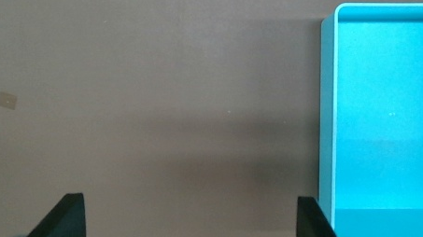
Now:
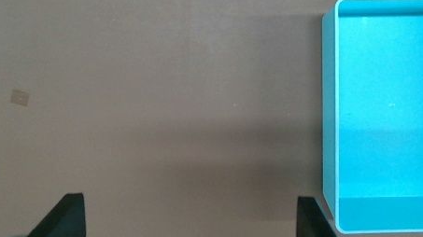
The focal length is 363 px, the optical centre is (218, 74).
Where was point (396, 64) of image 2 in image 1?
[397, 72]
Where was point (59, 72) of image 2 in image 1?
[48, 75]
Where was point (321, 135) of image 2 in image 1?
[318, 144]
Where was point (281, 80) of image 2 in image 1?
[278, 87]
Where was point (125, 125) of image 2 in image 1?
[116, 130]
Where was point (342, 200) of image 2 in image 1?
[338, 211]
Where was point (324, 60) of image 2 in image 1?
[322, 67]
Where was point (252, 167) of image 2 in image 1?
[246, 176]
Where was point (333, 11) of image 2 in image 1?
[333, 16]
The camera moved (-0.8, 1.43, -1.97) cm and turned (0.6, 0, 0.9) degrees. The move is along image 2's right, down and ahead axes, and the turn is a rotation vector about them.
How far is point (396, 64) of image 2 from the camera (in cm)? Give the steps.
In image 1: (397, 72)
Lens distortion: small
With the camera's turn undone = (397, 72) rotated by (-0.6, 0, -0.9) degrees = (397, 73)
Disparity in y = 73 - 64 = 9 px, too small to triangulate
Estimated depth: about 57.7 cm
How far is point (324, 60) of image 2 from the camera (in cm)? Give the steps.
In image 1: (322, 67)
Lens distortion: small
With the camera's turn undone = (322, 67) rotated by (-0.6, 0, -0.9) degrees = (322, 69)
Disparity in y = 69 - 60 = 9 px, too small to triangulate
Estimated depth: about 55.5 cm
